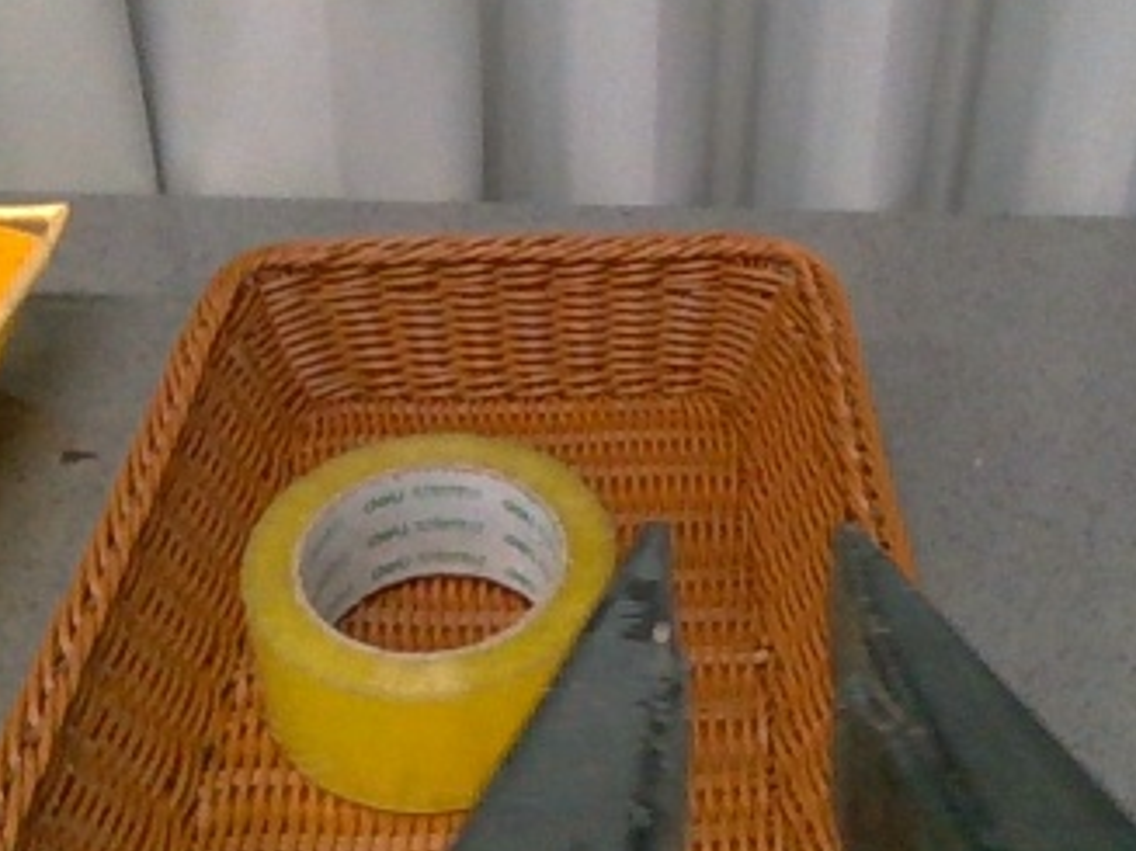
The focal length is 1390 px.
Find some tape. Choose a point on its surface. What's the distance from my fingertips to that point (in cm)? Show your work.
Where the fingertips would meet: pixel (712, 557), depth ~ 10.0 cm
Tape: pixel (397, 731), depth ~ 36.5 cm
Ahead = object depth - fingertip depth = 36.5 - 10.0 = 26.5 cm
Right of the fingertips ~ -6.2 cm
Down from the fingertips ~ 10.6 cm
Total distance = sqrt(ahead**2 + right**2 + down**2) = sqrt(26.5**2 + (-6.2)**2 + 10.6**2) = 29.2 cm
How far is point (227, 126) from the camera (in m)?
0.715
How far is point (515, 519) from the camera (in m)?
0.438
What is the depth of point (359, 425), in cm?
53.9
